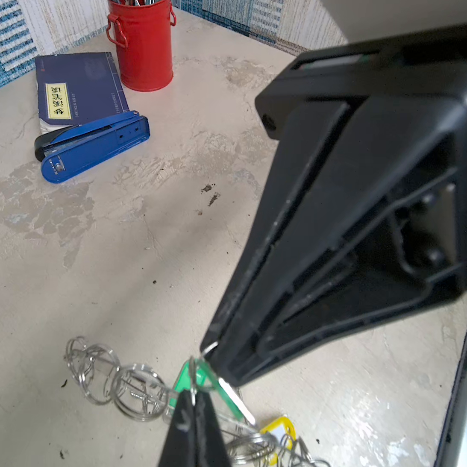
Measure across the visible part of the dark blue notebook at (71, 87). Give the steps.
Physical size ≈ 13.1 cm
Edges: (38, 95), (119, 76)
Apparent size = √((119 - 38)² + (95 - 76)²) = 83 px
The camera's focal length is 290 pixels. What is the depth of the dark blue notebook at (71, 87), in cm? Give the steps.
Distance = focal length × physical size / apparent size = 290 × 13.1 / 83 = 45.8 cm
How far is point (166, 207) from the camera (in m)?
0.36
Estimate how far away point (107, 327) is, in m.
0.28
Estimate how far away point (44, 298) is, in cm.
29.9
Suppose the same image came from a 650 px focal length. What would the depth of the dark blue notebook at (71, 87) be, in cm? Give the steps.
Distance = focal length × physical size / apparent size = 650 × 13.1 / 83 = 102.6 cm
